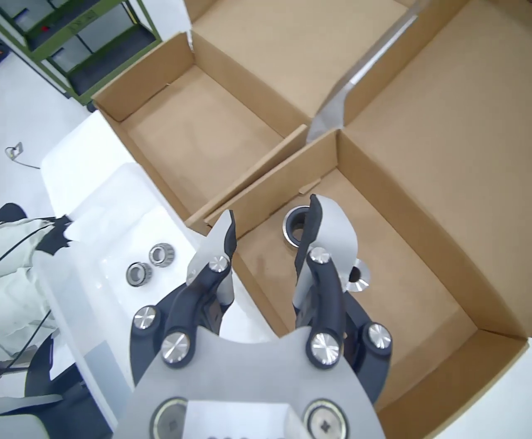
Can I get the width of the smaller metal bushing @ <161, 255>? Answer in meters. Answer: 0.039
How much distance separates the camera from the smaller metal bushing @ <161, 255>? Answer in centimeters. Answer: 30.9
